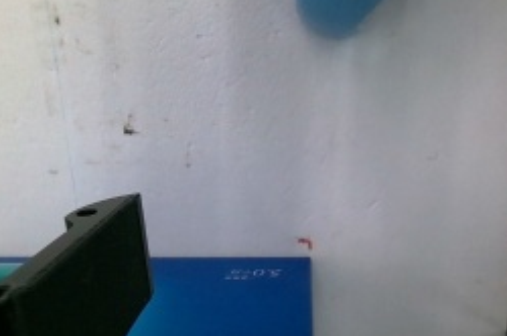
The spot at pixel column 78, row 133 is 0 millimetres above the table.
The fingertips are 177 millimetres off the table.
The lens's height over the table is 286 millimetres.
